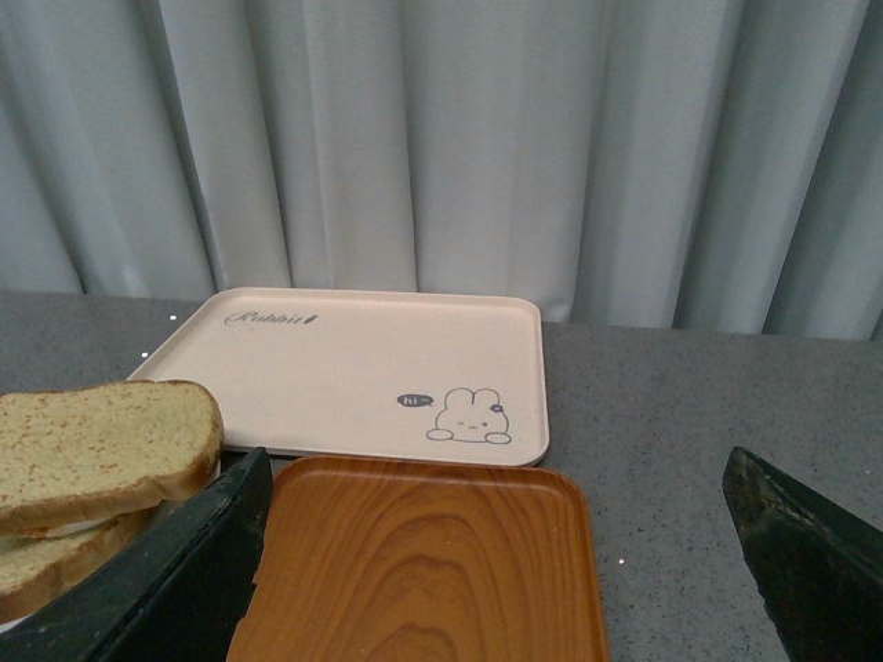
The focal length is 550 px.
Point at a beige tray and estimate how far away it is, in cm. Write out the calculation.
Location: (360, 364)
Edge pixels: (142, 362), (545, 383)
Apparent span = sqrt((545 - 142)**2 + (383 - 362)**2) = 404 px
Actual span ~ 38.5 cm
Depth = focal length * actual span / apparent span = 550 * 38.5 / 404 = 52.4 cm
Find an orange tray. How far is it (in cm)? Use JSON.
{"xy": [421, 566], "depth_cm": 34.5}
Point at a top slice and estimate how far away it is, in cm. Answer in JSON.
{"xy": [104, 447], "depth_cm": 33.1}
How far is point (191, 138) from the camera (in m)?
0.547
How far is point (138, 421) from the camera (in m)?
0.350
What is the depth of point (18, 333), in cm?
60.2
